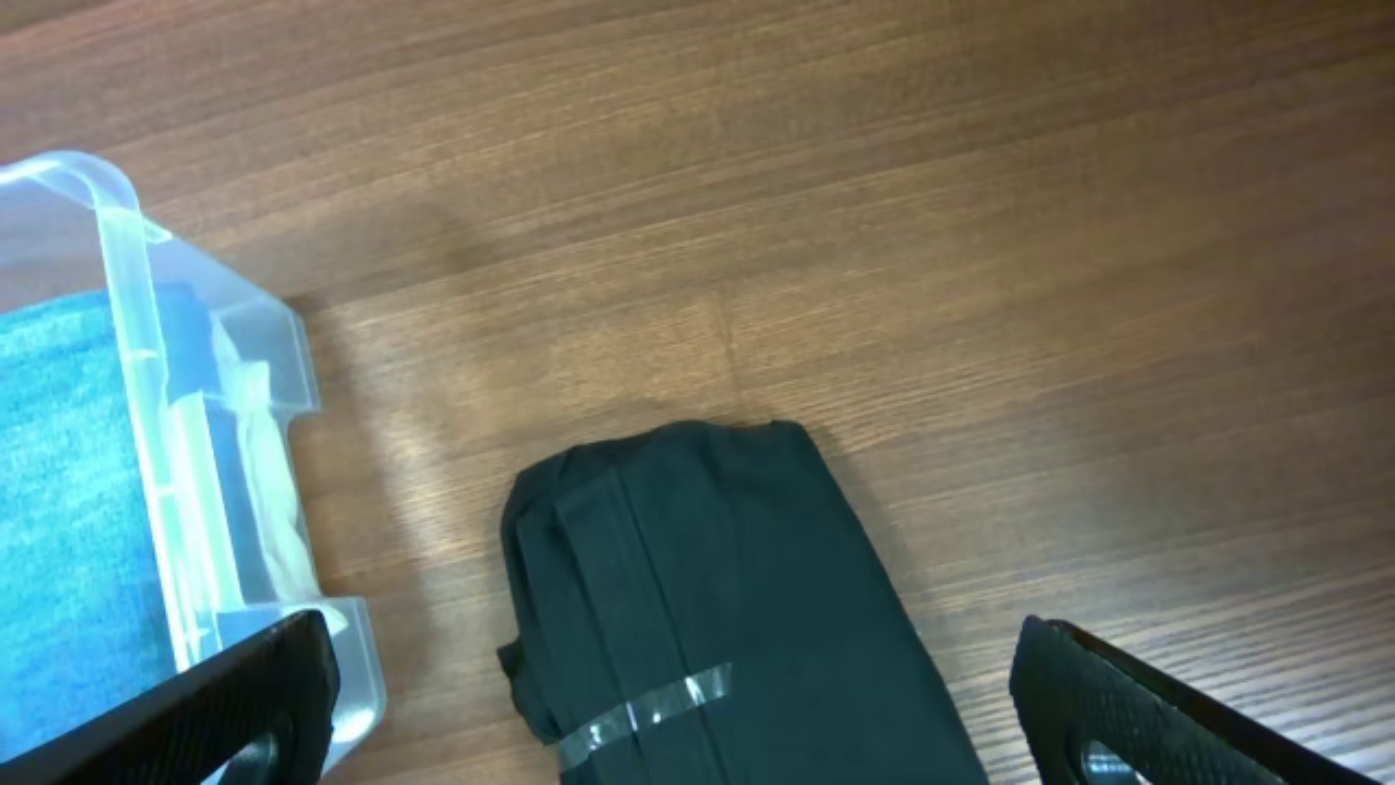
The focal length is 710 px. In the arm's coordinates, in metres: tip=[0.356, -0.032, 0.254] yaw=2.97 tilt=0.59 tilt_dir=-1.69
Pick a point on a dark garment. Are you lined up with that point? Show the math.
Dark garment: pixel (689, 557)
Spot straight below the gripper: (711, 548)
Gap right in the picture ≈ -0.010 m
Gap up in the picture ≈ -0.004 m
Picture right, in the arm's axes = (cos(yaw), sin(yaw)) = (cos(2.97), sin(2.97)) = (-0.985, 0.171)
Picture up, in the arm's axes = (-sin(yaw), cos(yaw)) = (-0.171, -0.985)
Move = gap right × picture right + gap up × picture up = -0.010 × (-0.985, 0.171) + (-0.004) × (-0.171, -0.985) = (0.011, 0.002) m
Goal = tip + move = (0.356, -0.032) + (0.011, 0.002) = (0.367, -0.030) m
Length of the move = √(0.011² + 0.002²) = 0.011 m
Lined up (within 0.02 m)? 0.011 < 0.02, so yes
